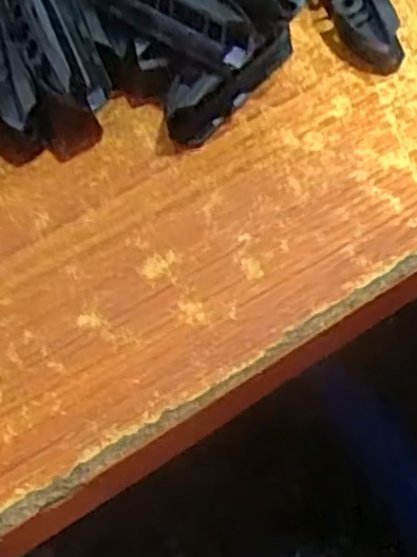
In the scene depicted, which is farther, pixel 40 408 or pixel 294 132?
pixel 294 132

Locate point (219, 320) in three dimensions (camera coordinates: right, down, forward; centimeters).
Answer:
(0.4, 1.5, 26.1)

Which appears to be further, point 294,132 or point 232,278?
point 294,132

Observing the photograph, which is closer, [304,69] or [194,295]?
[194,295]

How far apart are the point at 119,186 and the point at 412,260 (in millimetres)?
114

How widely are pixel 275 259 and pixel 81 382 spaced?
8.1 cm

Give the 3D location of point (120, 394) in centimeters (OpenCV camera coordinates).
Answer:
(-2.9, 3.9, 25.1)

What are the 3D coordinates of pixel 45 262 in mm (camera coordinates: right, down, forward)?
(-59, -5, 280)

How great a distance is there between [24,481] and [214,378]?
0.069m

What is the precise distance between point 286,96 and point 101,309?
117 mm

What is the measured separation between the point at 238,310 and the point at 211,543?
0.374m

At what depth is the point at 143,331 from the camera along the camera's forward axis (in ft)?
0.861

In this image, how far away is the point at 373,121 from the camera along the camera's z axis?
301mm

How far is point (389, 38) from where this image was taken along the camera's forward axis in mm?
302

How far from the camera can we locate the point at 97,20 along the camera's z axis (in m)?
0.305

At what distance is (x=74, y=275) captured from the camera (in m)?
0.276

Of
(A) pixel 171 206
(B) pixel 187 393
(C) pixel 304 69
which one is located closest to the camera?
(B) pixel 187 393

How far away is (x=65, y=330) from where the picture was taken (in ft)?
0.868

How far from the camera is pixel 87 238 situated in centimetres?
28.5

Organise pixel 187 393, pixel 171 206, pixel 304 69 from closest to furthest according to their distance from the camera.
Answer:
pixel 187 393
pixel 171 206
pixel 304 69

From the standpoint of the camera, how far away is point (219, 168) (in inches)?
11.59

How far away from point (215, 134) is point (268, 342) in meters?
0.091

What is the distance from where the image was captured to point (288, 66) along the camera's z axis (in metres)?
0.318
